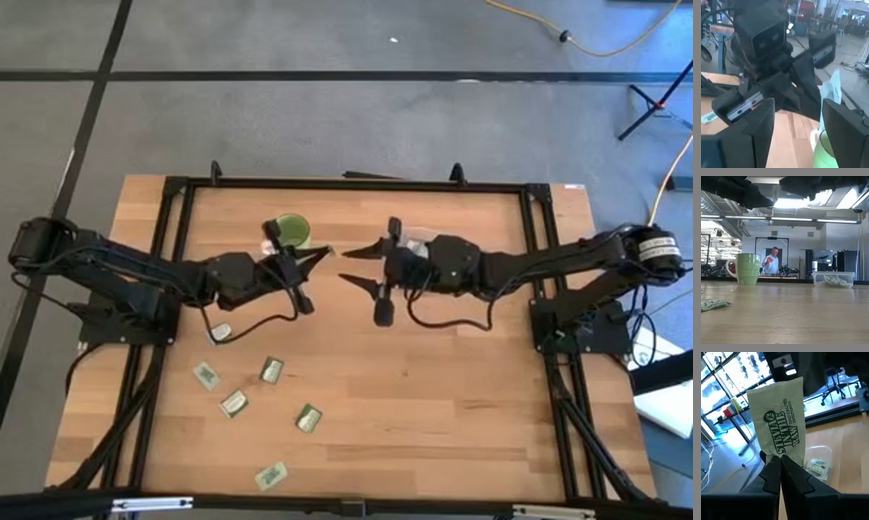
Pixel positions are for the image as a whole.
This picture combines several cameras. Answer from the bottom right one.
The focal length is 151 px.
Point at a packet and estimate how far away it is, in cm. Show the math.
Location: (779, 422)
Edges: (753, 424), (805, 421)
Apparent size = √((805 − 753)² + (424 − 421)²) = 52 px
Real size ≈ 3.6 cm
Depth = focal length × real size ÷ apparent size = 151 × 3.6 ÷ 52 = 10.5 cm
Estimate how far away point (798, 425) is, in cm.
10.5
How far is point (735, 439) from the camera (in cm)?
396.3
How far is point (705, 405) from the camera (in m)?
4.638
